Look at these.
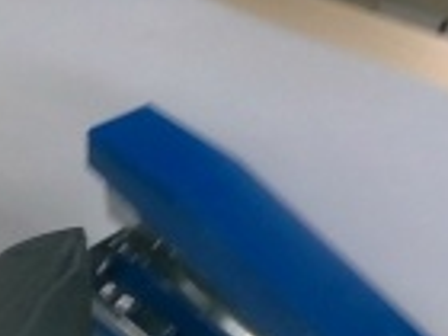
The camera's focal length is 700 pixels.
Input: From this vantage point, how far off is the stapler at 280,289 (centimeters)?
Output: 16.0 centimeters
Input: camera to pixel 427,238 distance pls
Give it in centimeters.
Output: 24.2 centimeters
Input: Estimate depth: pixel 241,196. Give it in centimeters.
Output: 17.7 centimeters
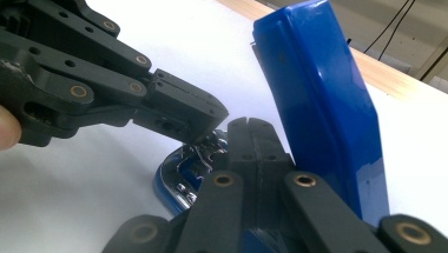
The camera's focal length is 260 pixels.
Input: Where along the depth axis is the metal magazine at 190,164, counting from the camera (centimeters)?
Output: 14.0 centimeters
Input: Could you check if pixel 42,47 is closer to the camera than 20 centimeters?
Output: yes
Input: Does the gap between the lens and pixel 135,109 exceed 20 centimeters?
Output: no
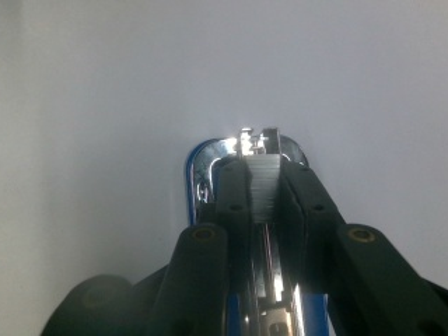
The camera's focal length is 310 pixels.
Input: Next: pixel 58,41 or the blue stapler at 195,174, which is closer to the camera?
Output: the blue stapler at 195,174
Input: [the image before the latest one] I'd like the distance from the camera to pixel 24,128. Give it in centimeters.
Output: 8.6 centimeters
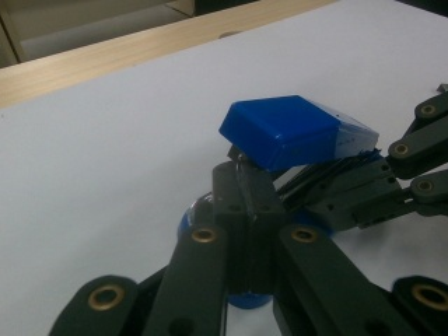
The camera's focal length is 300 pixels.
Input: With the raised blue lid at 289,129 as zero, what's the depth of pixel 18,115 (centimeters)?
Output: 11.0 centimeters
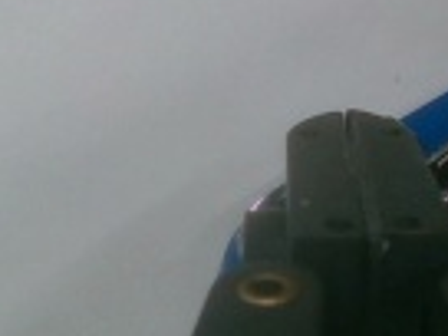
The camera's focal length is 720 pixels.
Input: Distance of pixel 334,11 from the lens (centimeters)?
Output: 19.0 centimeters
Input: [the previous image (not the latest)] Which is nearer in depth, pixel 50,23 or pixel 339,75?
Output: pixel 339,75
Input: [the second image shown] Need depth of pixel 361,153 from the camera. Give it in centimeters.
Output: 7.0 centimeters
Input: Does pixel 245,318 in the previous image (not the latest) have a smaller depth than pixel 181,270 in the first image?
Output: yes
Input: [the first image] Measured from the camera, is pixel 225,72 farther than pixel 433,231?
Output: yes
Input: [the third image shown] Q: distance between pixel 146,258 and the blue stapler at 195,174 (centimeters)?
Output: 4.5 centimeters
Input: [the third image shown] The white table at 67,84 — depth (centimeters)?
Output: 15.4 centimeters
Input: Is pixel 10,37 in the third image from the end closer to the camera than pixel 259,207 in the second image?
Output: no
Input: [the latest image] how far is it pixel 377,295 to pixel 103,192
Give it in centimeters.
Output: 10.1 centimeters
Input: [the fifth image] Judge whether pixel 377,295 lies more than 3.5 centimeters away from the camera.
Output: yes
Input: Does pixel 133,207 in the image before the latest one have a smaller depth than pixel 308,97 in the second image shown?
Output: no
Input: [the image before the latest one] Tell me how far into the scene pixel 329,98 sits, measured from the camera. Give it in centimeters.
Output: 25.6 centimeters
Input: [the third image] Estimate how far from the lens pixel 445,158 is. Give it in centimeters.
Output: 15.7 centimeters
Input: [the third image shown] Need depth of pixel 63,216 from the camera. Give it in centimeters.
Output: 14.1 centimeters
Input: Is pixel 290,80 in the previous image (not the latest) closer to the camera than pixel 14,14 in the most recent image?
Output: no
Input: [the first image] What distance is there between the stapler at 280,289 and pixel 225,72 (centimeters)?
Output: 21.1 centimeters
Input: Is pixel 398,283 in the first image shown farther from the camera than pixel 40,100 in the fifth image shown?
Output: yes
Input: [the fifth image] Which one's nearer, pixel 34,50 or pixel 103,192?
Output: pixel 103,192
